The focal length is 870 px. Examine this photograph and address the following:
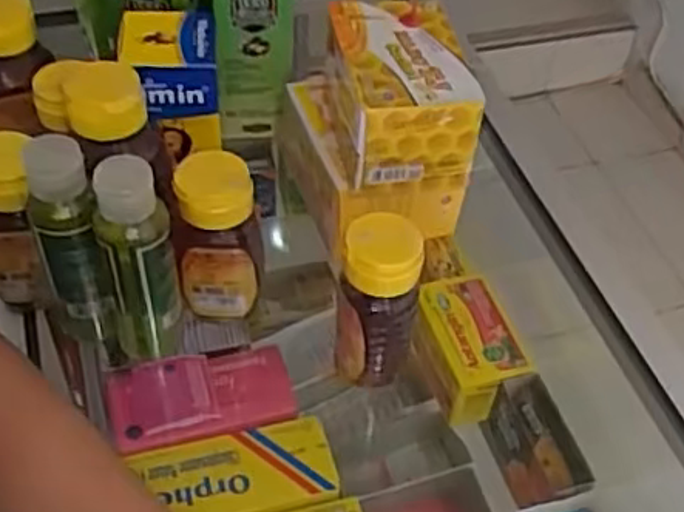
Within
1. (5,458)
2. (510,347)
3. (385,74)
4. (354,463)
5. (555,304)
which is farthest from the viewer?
(555,304)

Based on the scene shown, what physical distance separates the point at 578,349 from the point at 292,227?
3.270 ft

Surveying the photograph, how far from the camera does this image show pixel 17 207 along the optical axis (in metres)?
0.45

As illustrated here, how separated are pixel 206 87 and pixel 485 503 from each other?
55.8 centimetres

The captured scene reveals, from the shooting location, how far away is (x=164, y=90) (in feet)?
1.64

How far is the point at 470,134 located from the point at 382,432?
514 mm

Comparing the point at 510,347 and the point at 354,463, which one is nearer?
the point at 510,347

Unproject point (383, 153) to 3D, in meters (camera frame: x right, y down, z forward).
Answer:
(0.023, -0.056, 0.478)

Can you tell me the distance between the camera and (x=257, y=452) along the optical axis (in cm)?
63.9

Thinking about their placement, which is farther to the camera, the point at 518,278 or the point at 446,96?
the point at 518,278

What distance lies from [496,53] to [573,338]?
78.7cm

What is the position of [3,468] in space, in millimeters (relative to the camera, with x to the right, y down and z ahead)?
(-145, 91, 376)

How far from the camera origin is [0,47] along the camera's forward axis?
500 mm

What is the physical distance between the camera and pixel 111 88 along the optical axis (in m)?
0.45

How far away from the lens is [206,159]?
45.5 cm

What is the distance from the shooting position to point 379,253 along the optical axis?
416 mm

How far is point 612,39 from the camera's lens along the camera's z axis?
7.043 feet

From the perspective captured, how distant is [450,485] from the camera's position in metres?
0.87

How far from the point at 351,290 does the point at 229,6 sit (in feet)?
0.73

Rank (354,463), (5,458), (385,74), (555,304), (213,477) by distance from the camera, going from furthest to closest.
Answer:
(555,304) > (354,463) > (213,477) > (385,74) > (5,458)

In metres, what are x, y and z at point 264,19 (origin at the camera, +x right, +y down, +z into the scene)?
(-0.049, -0.150, 0.562)

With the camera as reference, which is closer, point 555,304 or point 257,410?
point 257,410

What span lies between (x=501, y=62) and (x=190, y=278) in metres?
1.83
